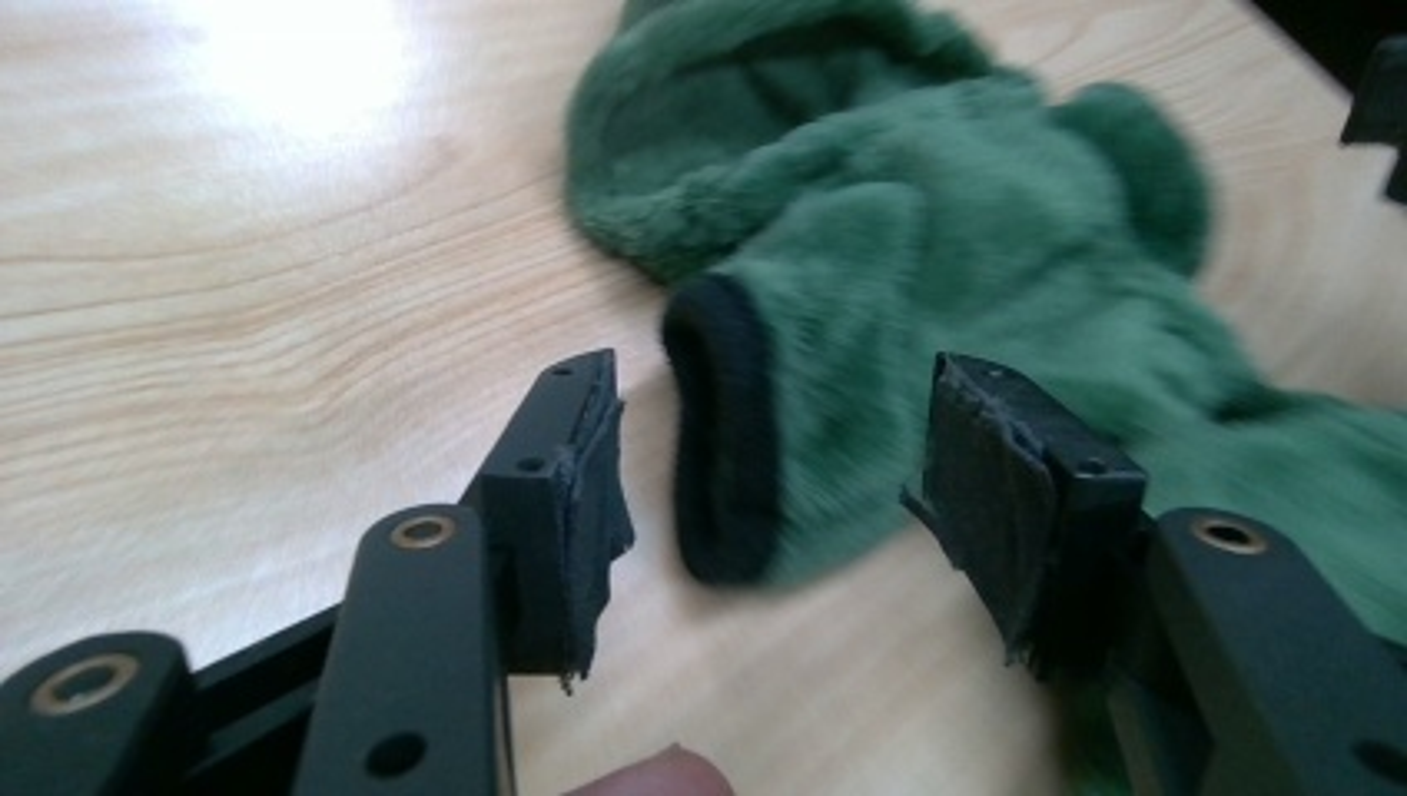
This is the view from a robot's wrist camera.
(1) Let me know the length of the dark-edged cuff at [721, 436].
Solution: It's 0.055 m long.
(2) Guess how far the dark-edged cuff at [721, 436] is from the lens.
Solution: About 0.125 m from the camera.
